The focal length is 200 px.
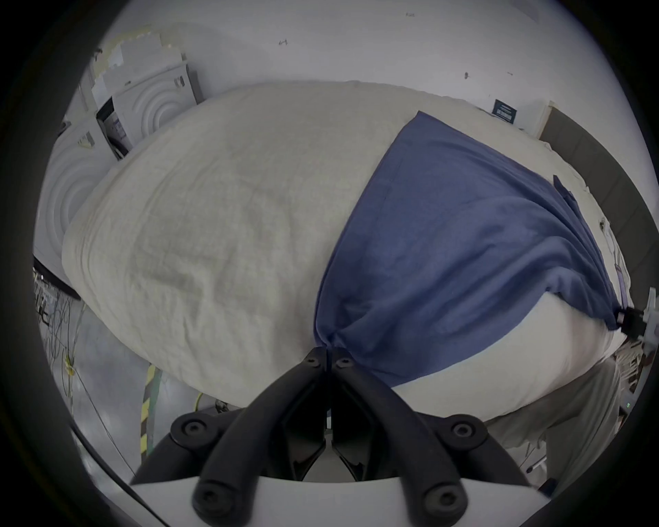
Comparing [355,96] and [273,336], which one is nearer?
[273,336]

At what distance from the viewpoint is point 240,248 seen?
153 millimetres

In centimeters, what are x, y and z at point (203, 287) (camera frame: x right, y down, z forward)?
(-10.3, 1.9, 13.6)

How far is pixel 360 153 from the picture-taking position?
0.744 feet

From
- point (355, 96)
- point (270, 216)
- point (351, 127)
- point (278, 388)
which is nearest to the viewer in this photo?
point (278, 388)

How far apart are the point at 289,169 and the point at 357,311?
17.7cm

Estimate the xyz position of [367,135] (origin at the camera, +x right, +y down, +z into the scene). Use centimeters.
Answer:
(5.9, -20.2, 25.8)

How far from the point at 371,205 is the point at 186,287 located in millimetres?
183

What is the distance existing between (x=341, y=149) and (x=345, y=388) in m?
0.262

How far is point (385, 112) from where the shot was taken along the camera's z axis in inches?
12.76

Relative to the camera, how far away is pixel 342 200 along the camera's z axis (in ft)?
0.590

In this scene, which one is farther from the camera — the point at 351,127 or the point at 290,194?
the point at 351,127

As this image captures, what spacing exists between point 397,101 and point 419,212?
46.9cm

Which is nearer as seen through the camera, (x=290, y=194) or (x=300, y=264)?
(x=300, y=264)

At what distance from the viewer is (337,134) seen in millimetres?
258

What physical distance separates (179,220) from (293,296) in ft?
0.559

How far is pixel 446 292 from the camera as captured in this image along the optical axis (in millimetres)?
145

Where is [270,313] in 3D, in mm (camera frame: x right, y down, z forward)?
(-41, 34, 127)

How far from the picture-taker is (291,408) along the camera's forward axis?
57 mm

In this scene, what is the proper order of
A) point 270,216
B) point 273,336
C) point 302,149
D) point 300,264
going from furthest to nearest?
point 302,149 > point 270,216 > point 300,264 > point 273,336

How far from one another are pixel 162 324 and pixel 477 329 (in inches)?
10.83

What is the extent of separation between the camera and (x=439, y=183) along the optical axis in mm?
200

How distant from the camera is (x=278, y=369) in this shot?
11.4cm
